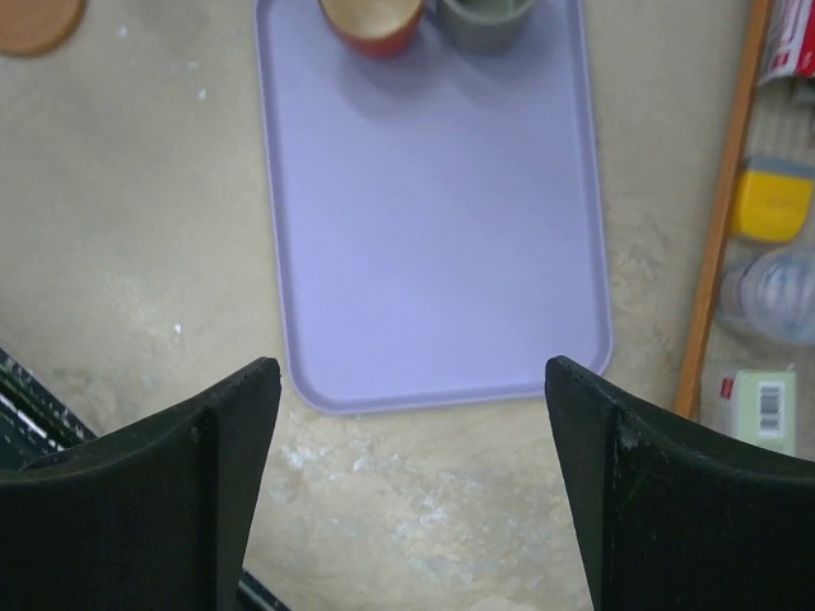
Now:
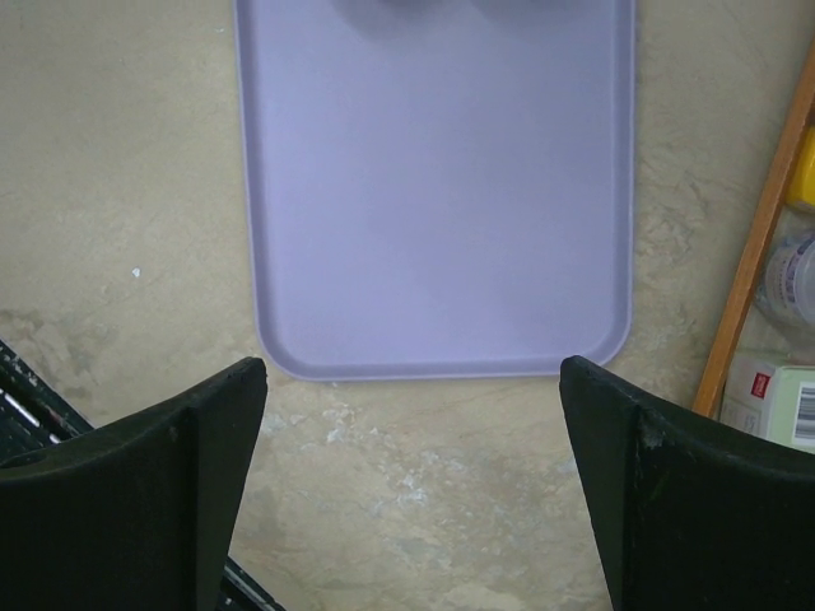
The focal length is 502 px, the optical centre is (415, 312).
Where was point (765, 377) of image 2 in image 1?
[730, 381]
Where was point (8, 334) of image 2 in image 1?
[61, 390]
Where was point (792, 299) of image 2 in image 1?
[744, 314]
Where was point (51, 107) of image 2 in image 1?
[105, 191]
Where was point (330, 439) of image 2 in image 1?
[356, 468]
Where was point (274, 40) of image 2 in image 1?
[295, 126]
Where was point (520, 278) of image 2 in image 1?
[514, 312]
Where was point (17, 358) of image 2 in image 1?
[66, 412]
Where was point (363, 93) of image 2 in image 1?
[371, 166]
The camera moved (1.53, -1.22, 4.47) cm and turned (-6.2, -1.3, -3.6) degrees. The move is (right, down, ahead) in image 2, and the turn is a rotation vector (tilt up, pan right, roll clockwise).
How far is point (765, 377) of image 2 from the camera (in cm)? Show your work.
Match in image 1: (730, 381)
Lens distortion: small
With the camera's turn undone = (730, 381) rotated by (6.2, 1.3, 3.6) degrees = (739, 347)
Disparity in y = 347 - 377 = -30 px
Pixels from centre = 347 - 312 = 35 px
Depth = (focal length * move down - pixels from centre * move ahead) / disparity = (502 * (-1.22) - 35 * 4.47) / (-30) = (-612.44 - 156.45) / (-30) = -768.89 / (-30) = 25.6 cm
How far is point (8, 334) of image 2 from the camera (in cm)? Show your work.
Match in image 1: (61, 390)
Lens distortion: small
With the camera's turn undone = (61, 390) rotated by (6.2, 1.3, 3.6) degrees = (78, 313)
Disparity in x = 78 - 8 = 70 px
Pixels from centre = 78 - 415 = -337 px
Depth = (focal length * move right - pixels from centre * move ahead) / disparity = (502 * 1.53 - (-337) * 4.47) / 70 = (768.06 - (-1506.39)) / 70 = 2274.45 / 70 = 32.5 cm
